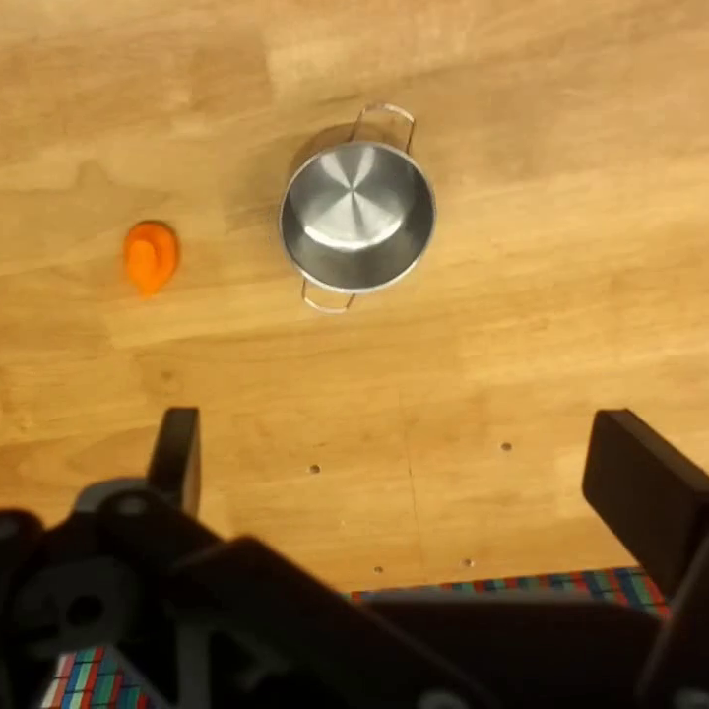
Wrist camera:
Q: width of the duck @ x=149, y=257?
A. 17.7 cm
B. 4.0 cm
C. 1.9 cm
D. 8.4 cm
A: B
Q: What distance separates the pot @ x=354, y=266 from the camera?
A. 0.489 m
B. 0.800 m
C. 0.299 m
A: A
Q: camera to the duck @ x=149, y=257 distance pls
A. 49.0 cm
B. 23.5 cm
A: A
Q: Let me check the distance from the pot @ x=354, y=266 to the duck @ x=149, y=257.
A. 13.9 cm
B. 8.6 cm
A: A
